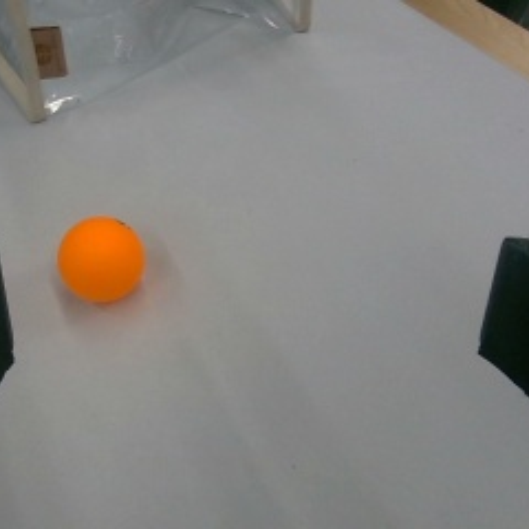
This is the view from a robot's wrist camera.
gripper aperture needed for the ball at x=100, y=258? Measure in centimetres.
3.8
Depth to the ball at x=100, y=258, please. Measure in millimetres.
209
